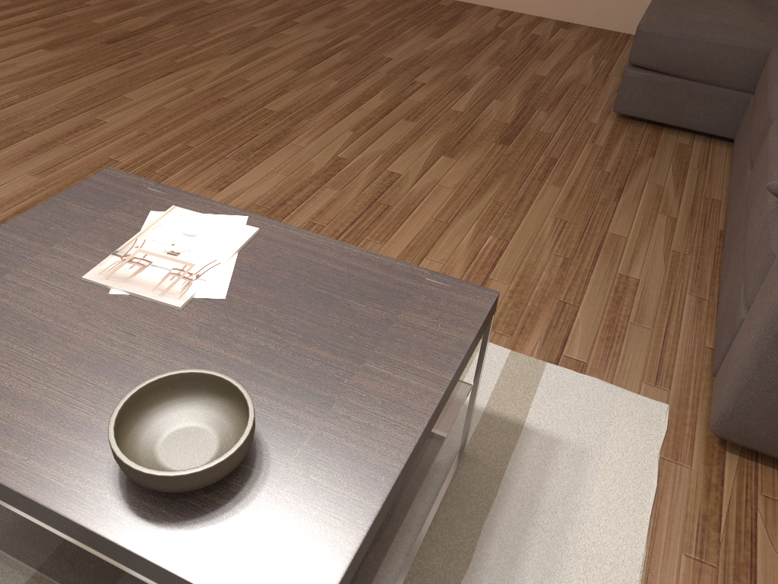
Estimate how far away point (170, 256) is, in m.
1.52
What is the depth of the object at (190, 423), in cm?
107.1
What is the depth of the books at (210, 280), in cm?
153.9
